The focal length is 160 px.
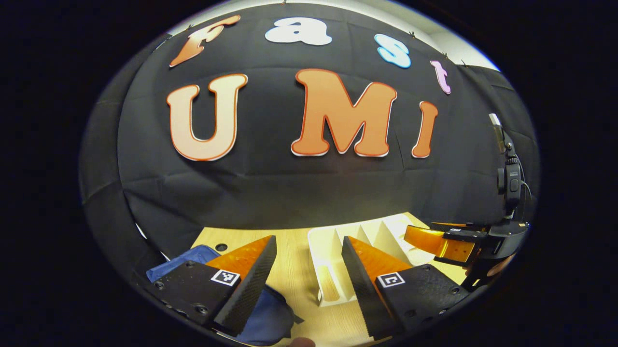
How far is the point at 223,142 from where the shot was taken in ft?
1.32

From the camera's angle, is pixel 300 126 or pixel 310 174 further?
pixel 310 174

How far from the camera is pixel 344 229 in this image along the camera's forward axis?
0.43 m

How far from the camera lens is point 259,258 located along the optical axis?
0.10m

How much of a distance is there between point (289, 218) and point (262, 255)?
520 mm

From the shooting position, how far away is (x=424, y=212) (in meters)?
0.77

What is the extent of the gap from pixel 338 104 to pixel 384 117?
0.17 m

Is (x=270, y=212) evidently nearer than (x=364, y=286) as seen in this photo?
No

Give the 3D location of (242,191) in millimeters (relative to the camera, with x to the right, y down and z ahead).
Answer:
(-232, 63, 502)

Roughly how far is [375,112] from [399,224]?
41.2cm

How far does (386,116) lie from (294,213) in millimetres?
530

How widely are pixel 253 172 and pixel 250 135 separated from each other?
0.14 m

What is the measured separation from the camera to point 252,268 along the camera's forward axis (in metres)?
0.08

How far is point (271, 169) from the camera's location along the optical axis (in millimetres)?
472

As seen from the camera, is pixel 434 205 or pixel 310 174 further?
pixel 434 205

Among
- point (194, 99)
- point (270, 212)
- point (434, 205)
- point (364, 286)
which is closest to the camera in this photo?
point (364, 286)

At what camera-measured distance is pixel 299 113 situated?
0.40 m

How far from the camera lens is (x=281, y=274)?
1.317ft

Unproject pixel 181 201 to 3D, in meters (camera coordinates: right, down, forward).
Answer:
(-0.532, 0.122, 0.470)

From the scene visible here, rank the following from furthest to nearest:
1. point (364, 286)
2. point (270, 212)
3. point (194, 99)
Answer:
point (270, 212) > point (194, 99) > point (364, 286)

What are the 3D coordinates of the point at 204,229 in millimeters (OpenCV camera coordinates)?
(-495, 287, 567)

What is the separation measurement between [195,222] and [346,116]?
0.79 m

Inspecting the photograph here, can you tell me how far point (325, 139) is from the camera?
1.457 feet
